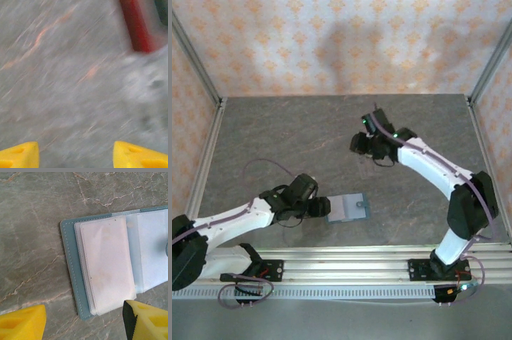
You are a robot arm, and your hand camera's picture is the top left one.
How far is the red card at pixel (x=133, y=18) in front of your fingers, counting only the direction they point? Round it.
7 in
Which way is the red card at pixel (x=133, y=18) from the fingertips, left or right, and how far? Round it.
3 in to the right
